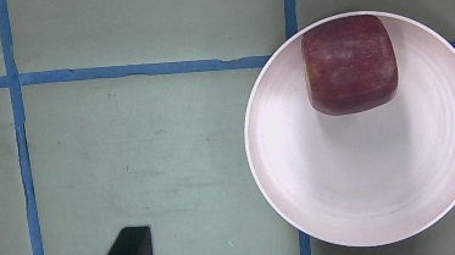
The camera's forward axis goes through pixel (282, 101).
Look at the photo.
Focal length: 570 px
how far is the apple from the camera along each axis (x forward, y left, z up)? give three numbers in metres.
(0.403, -0.048, 0.032)

